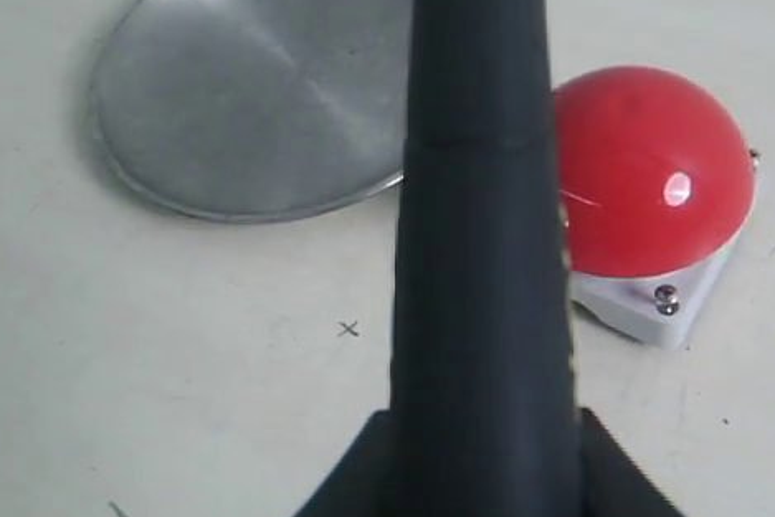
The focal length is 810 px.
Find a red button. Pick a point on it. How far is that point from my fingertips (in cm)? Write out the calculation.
Where the fingertips would meet: pixel (483, 468), depth ≈ 12.0 cm
Red button: pixel (658, 179), depth ≈ 27.3 cm
Ahead = object depth - fingertip depth = 27.3 - 12.0 = 15.3 cm
Right of the fingertips ≈ 6.1 cm
Down from the fingertips ≈ -5.4 cm
Total distance = √(ahead² + right² + down²) = √(15.3² + 6.1² + (-5.4)²) = 17.3 cm
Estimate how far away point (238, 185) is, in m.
0.370
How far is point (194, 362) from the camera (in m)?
0.330
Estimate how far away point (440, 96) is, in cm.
9.9
